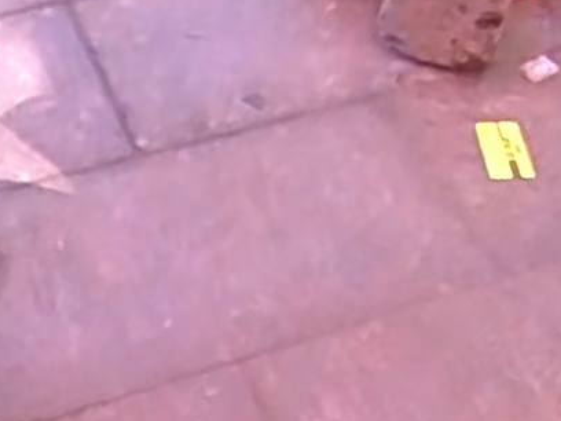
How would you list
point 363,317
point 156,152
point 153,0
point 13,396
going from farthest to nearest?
1. point 153,0
2. point 156,152
3. point 363,317
4. point 13,396

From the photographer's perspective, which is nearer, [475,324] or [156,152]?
[475,324]

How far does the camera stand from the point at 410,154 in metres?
1.362

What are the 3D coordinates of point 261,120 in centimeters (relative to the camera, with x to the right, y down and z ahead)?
(-2.4, -11.4, 138.6)

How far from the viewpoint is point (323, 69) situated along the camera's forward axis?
145.1cm

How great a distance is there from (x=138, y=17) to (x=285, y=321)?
0.534m

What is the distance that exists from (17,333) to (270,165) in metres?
0.368

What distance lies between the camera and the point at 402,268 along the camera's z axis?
4.038ft

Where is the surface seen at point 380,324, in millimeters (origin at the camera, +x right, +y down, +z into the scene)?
(105, 120, 1164)

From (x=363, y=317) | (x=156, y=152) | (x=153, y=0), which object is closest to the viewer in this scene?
(x=363, y=317)

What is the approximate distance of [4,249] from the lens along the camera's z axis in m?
1.187

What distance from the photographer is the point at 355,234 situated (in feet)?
4.116

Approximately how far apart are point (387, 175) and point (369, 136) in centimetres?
7.3

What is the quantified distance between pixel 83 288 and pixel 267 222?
223mm

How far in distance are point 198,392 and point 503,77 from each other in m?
0.653

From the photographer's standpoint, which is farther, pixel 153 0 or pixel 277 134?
pixel 153 0

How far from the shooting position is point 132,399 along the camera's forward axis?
1.067 meters

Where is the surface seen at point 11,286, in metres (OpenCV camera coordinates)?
(-0.285, 0.081, 1.153)

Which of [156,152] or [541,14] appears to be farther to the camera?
[541,14]

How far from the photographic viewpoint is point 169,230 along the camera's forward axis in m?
1.207

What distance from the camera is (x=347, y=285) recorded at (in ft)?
3.920

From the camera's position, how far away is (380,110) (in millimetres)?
1414

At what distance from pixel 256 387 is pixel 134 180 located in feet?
0.989
